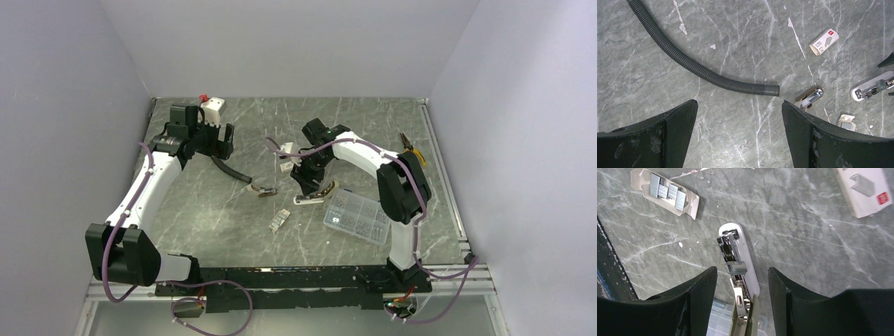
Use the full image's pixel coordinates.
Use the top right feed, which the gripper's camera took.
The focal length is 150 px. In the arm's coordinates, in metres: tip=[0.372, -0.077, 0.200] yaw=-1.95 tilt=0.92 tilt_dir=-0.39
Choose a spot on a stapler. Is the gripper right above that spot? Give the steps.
Stapler: pixel (873, 89)
Going straight down, the gripper lands at: (741, 95)
Gap right in the picture: about 0.278 m
Gap up in the picture: about 0.016 m
Picture right, in the arm's axes = (cos(yaw), sin(yaw)) = (cos(-1.95), sin(-1.95)) = (-0.370, -0.929)
Picture up, in the arm's axes = (-sin(yaw), cos(yaw)) = (0.929, -0.370)
Move = gap right * picture right + gap up * picture up = 0.278 * (-0.370, -0.929) + 0.016 * (0.929, -0.370) = (-0.088, -0.264) m
New position = tip + move = (0.372, -0.077) + (-0.088, -0.264) = (0.284, -0.341) m
Length of the move = sqrt((-0.088)^2 + (-0.264)^2) = 0.278 m
Lined up (within 0.02 m)? 0.278 >= 0.02, so no
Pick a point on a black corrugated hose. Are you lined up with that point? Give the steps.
Black corrugated hose: pixel (702, 70)
Going straight down, the gripper lands at: (741, 95)
Gap right in the picture: about -0.083 m
Gap up in the picture: about 0.053 m
Picture right, in the arm's axes = (cos(yaw), sin(yaw)) = (cos(-1.95), sin(-1.95)) = (-0.370, -0.929)
Picture up, in the arm's axes = (-sin(yaw), cos(yaw)) = (0.929, -0.370)
Move = gap right * picture right + gap up * picture up = -0.083 * (-0.370, -0.929) + 0.053 * (0.929, -0.370) = (0.080, 0.057) m
New position = tip + move = (0.372, -0.077) + (0.080, 0.057) = (0.452, -0.020) m
Length of the move = sqrt(0.080^2 + 0.057^2) = 0.098 m
Lined up (within 0.02 m)? 0.098 >= 0.02, so no
